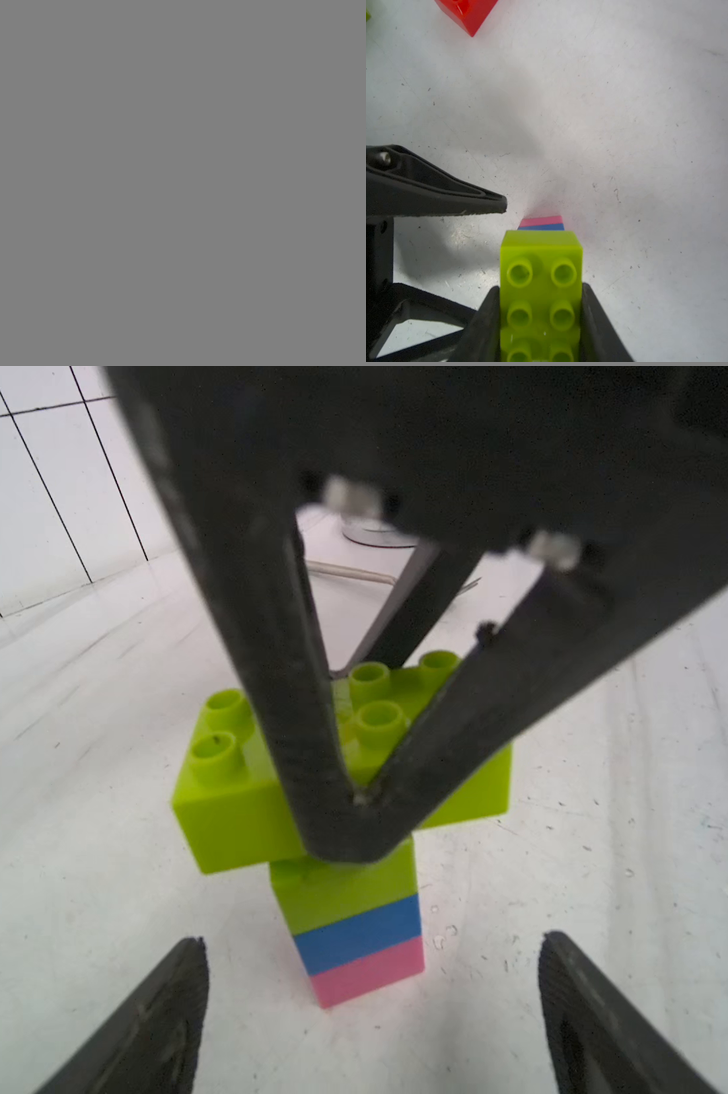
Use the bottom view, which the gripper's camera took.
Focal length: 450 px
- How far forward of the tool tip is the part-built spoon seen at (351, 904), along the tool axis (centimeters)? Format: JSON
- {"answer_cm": 0.6}
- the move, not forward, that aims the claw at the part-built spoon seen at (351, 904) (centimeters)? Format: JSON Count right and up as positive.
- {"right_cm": -0.3, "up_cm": 0.6}
